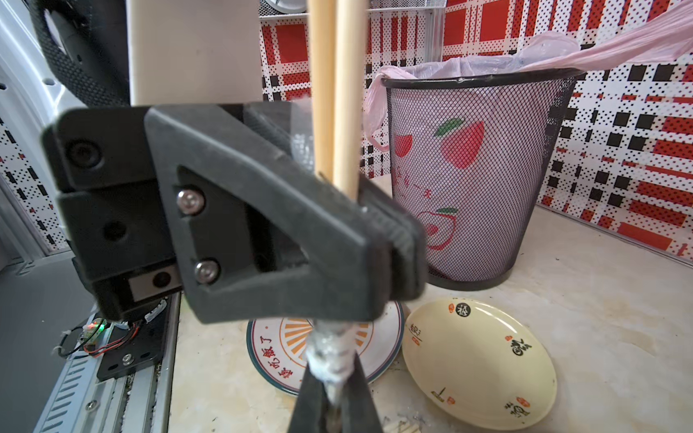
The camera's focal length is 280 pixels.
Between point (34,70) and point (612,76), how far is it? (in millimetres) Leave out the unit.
804
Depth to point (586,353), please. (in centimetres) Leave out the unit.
33.0
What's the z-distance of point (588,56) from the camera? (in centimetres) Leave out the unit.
22.9
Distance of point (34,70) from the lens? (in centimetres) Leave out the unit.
23.5
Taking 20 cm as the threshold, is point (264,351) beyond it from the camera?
Yes
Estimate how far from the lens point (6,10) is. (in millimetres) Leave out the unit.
204
